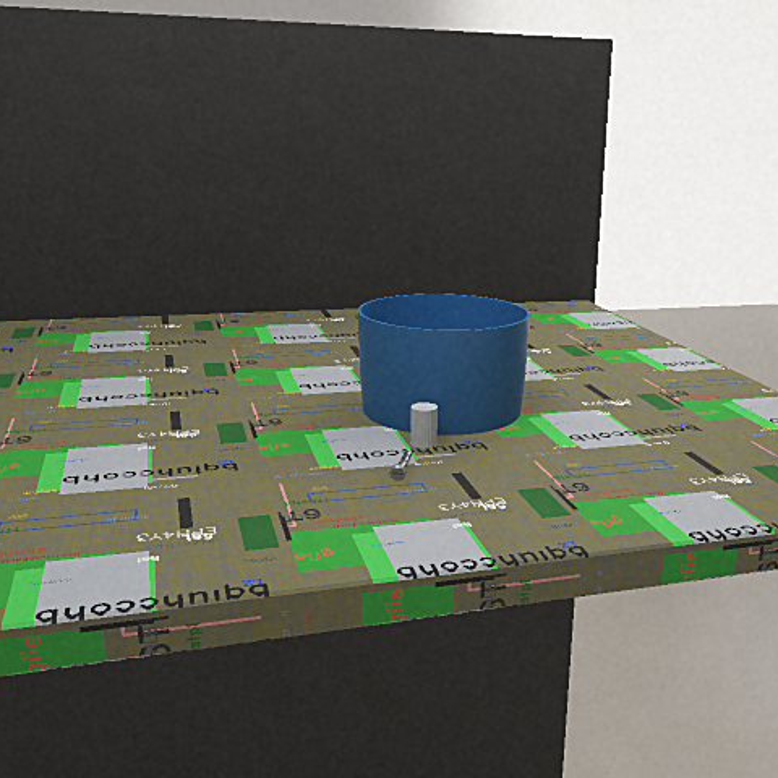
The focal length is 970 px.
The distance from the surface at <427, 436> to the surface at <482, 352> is 82 millimetres.
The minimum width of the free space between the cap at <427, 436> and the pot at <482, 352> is 9 millimetres.
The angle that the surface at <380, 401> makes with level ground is 86°.
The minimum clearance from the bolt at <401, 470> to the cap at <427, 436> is 29 millimetres.
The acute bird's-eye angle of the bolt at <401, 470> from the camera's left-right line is 78°.
